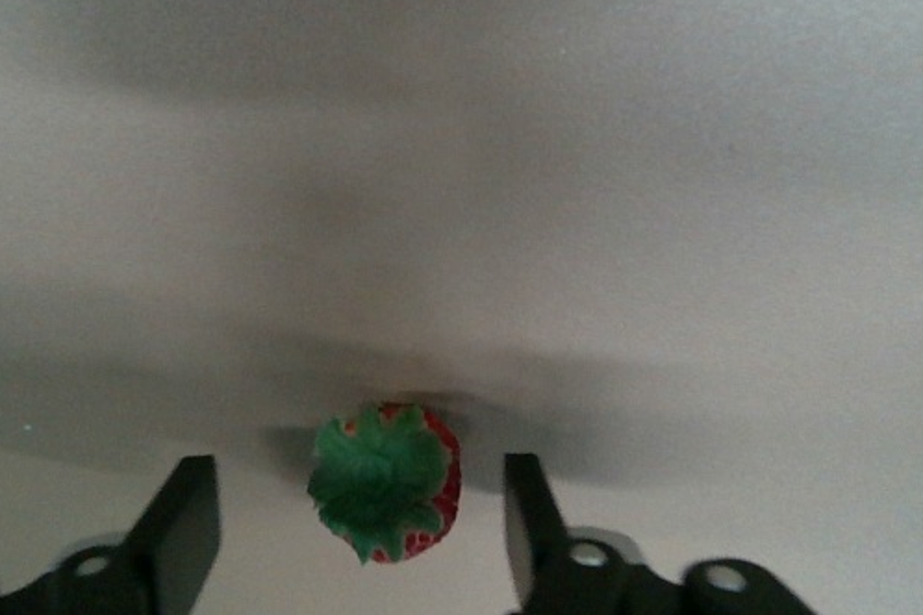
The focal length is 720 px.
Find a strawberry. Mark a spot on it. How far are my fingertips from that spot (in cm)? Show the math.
Where the fingertips would meet: pixel (361, 495), depth ≈ 16.4 cm
Strawberry: pixel (386, 482), depth ≈ 14.6 cm
Forward = object depth - fingertip depth = 14.6 - 16.4 = -1.8 cm
Right of the fingertips ≈ 0.6 cm
Down from the fingertips ≈ -0.9 cm
Straight-line distance = √(forward² + right² + down²) = √((-1.8)² + 0.6² + (-0.9)²) = 2.1 cm
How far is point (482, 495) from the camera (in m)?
0.163
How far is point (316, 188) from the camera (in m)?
0.132
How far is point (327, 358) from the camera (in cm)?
14.9
